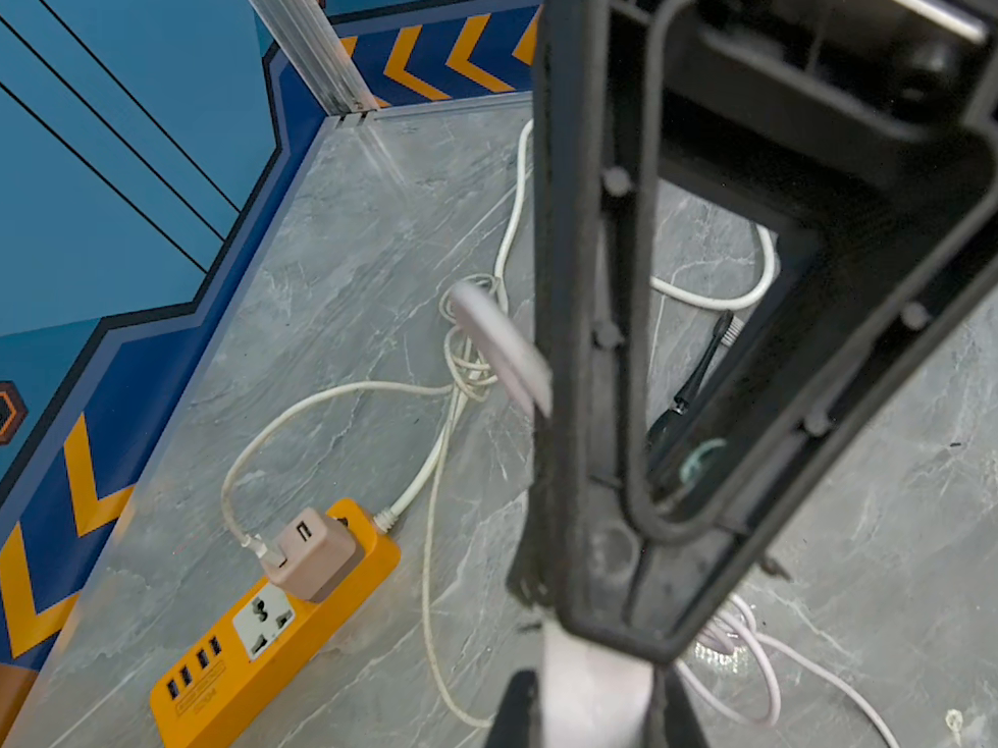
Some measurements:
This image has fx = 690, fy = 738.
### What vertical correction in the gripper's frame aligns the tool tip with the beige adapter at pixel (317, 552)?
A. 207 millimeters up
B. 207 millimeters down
B

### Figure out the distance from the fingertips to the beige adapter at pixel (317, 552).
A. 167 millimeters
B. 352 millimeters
B

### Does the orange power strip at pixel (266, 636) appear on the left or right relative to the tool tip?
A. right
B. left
B

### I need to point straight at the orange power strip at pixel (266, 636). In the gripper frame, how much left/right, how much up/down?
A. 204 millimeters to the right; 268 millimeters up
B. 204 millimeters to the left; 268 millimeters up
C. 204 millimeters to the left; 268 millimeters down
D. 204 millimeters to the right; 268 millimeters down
C

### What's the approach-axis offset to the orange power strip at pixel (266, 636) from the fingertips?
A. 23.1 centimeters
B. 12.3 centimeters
A

